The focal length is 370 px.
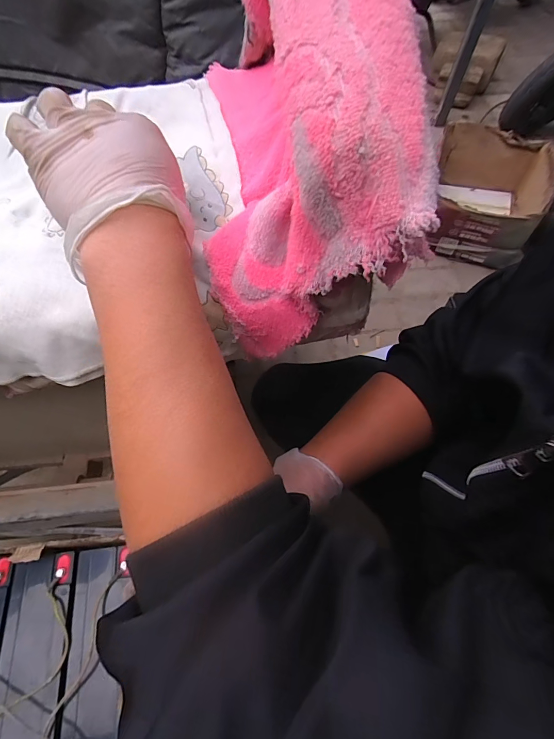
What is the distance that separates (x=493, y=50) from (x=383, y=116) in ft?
6.135

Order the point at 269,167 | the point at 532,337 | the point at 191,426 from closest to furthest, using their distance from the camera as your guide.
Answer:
the point at 191,426 < the point at 532,337 < the point at 269,167

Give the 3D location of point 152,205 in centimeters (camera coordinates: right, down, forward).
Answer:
(-6.7, -8.8, 19.4)

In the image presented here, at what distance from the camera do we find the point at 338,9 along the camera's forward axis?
18.1cm

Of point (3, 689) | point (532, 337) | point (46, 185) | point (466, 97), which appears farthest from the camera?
point (466, 97)

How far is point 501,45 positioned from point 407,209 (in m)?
1.938

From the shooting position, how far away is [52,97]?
0.707 ft

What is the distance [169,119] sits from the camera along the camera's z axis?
348mm

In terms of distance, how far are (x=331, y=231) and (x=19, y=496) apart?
1.591ft

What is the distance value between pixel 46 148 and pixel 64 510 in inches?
15.72

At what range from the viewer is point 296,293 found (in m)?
0.244

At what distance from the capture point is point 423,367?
36.7cm

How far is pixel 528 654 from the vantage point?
0.389 feet

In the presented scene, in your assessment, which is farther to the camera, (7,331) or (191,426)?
(7,331)

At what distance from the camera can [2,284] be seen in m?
0.259

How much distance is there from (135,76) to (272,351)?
1.751ft

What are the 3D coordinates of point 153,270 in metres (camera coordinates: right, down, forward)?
(-0.061, -0.048, 0.178)

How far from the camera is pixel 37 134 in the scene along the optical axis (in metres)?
0.211

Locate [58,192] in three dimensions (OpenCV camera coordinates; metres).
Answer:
(-0.126, -0.102, 0.206)

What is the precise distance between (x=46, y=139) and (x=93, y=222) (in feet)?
0.268

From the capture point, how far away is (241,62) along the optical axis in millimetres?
382

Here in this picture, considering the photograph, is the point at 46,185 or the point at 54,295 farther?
the point at 54,295

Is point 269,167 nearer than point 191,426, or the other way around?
point 191,426
